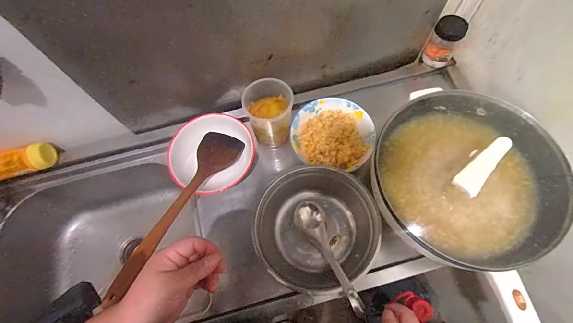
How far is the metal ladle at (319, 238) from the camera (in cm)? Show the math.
Opposite edges: (295, 209), (365, 314)
True span ≈ 22.9 cm
Apparent span = √((365 − 295)² + (314 − 209)²) = 126 px
Focal length ≈ 290 px
Distance from the camera = focal length × true span ÷ apparent span = 290 × 22.9 ÷ 126 = 52.7 cm
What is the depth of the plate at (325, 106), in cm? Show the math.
Opposite edges: (289, 134), (375, 134)
True span ≈ 18.4 cm
Apparent span = 375 − 289 = 86 px
Distance from the camera = focal length × true span ÷ apparent span = 290 × 18.4 ÷ 86 = 62.0 cm
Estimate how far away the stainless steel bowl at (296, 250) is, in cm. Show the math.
Opposite edges: (251, 231), (382, 231)
True span ≈ 25.2 cm
Apparent span = 382 − 251 = 131 px
Distance from the camera = focal length × true span ÷ apparent span = 290 × 25.2 ÷ 131 = 55.8 cm
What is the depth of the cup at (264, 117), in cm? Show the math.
Opposite edges: (269, 77), (269, 148)
True span ≈ 15.0 cm
Apparent span = 148 − 77 = 71 px
Distance from the camera = focal length × true span ÷ apparent span = 290 × 15.0 ÷ 71 = 61.3 cm
